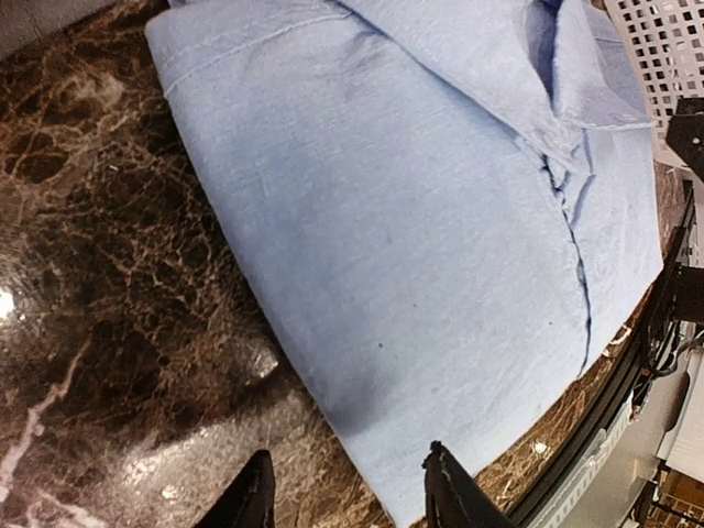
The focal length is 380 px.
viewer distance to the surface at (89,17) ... 7.8 centimeters.
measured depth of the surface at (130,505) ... 9.8 centimeters.
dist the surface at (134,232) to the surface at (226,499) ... 7.3 centimeters.
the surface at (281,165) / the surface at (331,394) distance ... 6.3 centimeters.
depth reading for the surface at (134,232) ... 9.5 centimeters.
